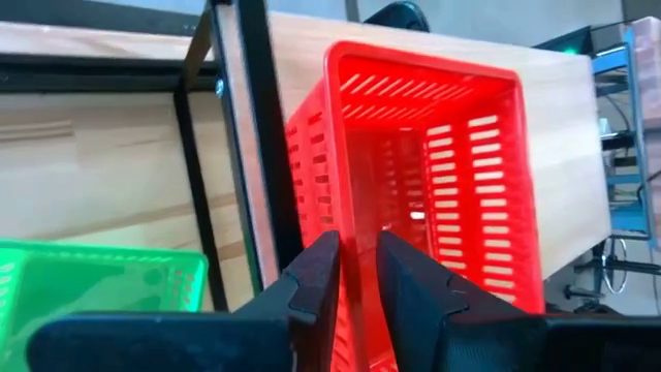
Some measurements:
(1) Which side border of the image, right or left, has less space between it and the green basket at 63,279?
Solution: Left.
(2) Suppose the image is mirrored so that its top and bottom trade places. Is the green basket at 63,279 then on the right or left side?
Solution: Left.
